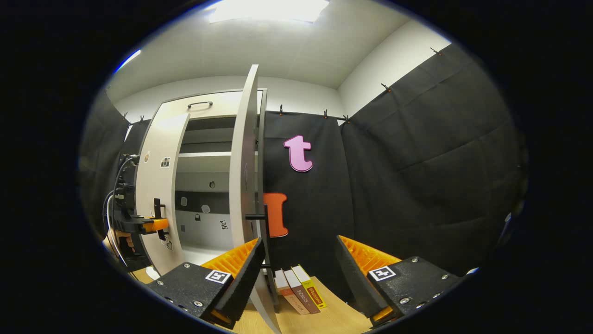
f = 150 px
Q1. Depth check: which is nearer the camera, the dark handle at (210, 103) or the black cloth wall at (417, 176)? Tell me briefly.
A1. The dark handle is nearer.

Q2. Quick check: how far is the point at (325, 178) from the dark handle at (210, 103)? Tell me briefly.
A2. About 975 millimetres.

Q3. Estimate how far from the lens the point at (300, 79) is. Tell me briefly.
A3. That's 2507 millimetres.

